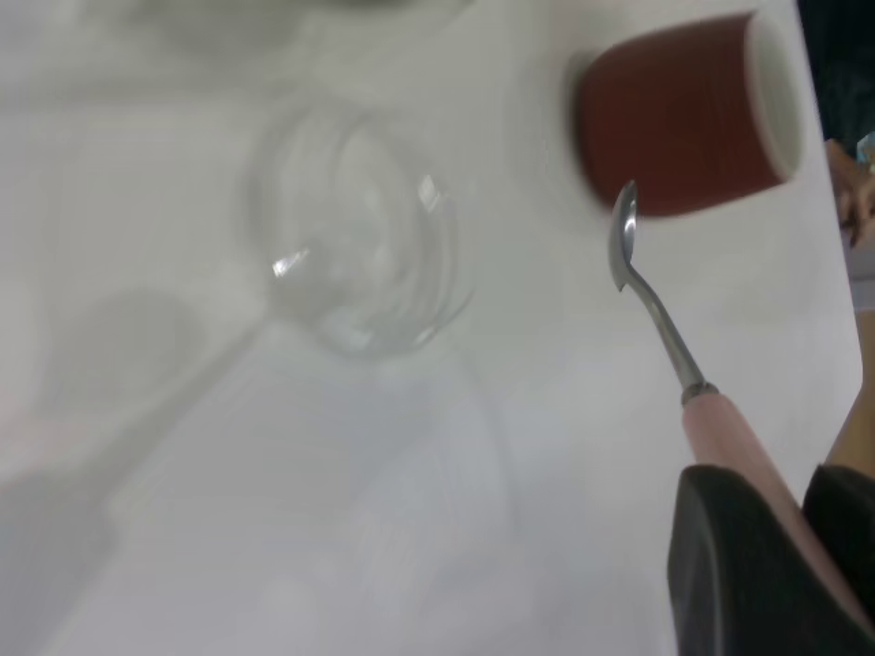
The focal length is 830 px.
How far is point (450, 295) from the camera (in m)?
0.33
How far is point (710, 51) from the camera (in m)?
0.38
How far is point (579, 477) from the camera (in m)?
0.39
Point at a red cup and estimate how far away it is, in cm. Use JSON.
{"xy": [688, 110], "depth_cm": 37.6}
